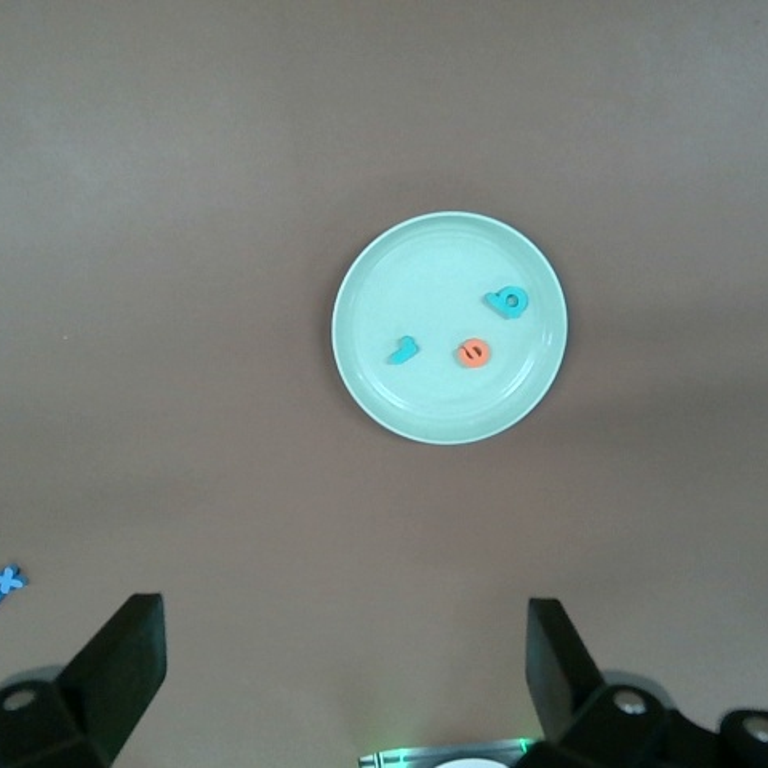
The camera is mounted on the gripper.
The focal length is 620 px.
Figure out the three-component gripper-frame offset to the blue plate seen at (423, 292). Measure in centimetres. Answer: right: 4.1, up: 9.7 and forward: 38.4
